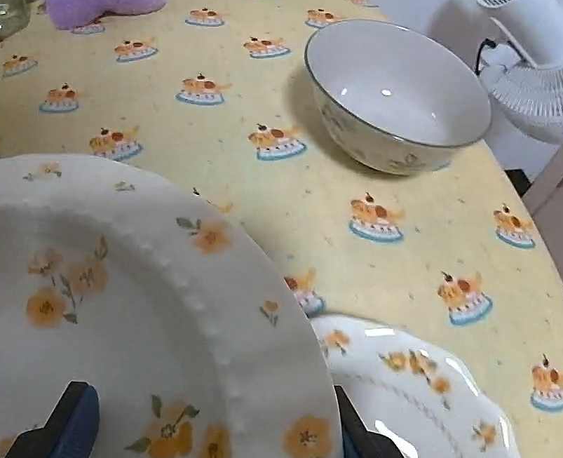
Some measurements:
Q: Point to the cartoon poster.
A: I can't tell, because I don't see any cartoon poster.
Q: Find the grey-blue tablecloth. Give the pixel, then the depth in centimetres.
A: I don't see the grey-blue tablecloth anywhere in the frame.
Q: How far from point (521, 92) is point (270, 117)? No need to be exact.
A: 45 centimetres
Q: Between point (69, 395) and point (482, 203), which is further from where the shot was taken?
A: point (482, 203)
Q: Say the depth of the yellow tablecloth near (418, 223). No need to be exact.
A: 28 centimetres
